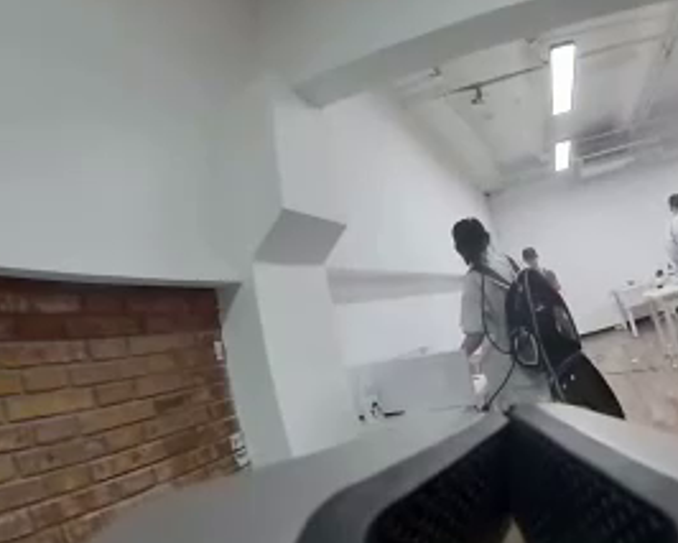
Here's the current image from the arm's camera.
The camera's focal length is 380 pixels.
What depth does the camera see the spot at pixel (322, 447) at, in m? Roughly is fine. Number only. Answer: 1.38
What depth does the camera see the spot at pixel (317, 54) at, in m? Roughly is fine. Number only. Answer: 1.38
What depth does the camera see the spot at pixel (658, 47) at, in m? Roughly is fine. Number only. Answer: 2.32
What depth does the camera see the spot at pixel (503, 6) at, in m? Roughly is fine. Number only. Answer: 1.01
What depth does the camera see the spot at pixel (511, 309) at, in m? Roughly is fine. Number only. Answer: 1.57
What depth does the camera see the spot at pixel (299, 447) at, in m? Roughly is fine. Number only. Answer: 1.29
